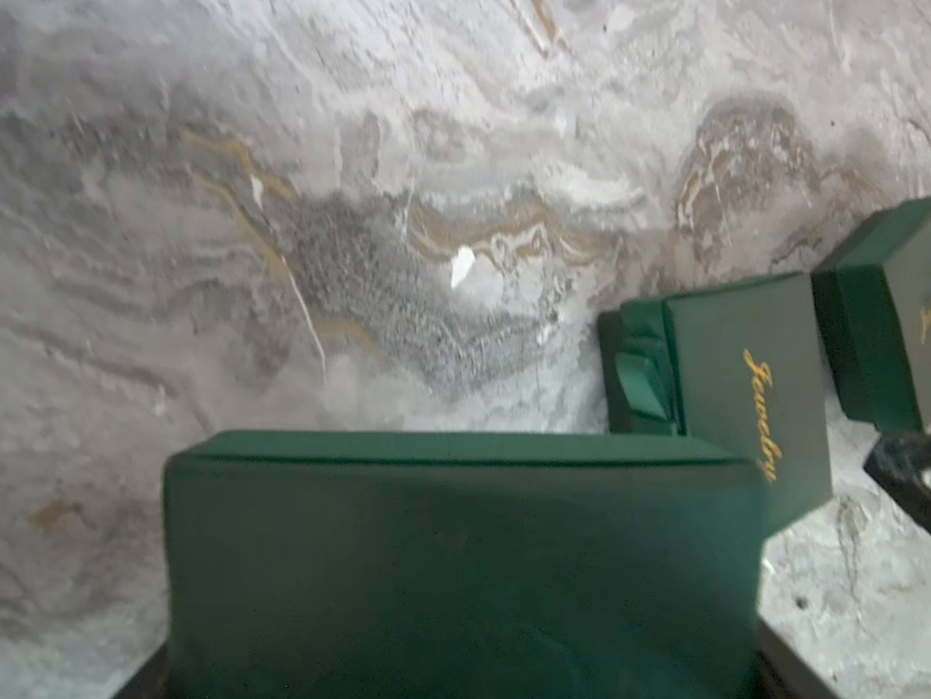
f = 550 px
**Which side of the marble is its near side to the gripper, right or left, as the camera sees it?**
right

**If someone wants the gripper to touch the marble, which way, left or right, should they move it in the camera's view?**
left

